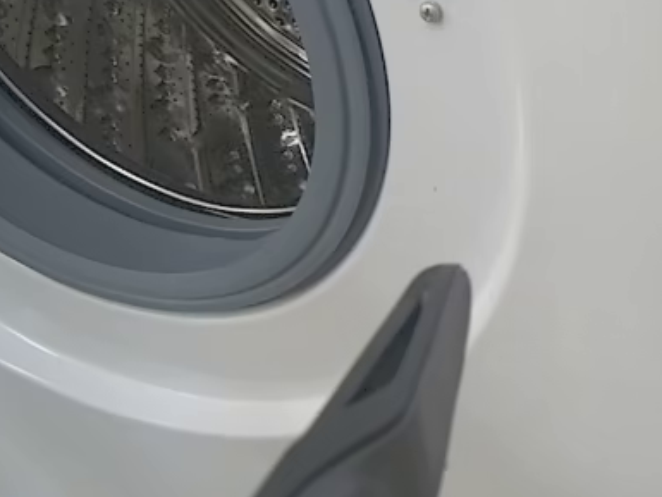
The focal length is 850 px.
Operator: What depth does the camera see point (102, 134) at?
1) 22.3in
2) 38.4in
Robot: 1)
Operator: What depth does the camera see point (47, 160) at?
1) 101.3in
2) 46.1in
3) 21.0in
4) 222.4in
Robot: 3)
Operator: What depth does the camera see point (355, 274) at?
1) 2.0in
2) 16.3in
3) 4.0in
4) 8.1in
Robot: 2)
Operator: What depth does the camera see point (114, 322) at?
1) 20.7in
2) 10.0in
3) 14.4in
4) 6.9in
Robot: 1)
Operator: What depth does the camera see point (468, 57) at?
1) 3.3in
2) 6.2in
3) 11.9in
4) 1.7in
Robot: 3)
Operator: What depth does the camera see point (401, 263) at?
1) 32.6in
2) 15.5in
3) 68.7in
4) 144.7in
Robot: 2)
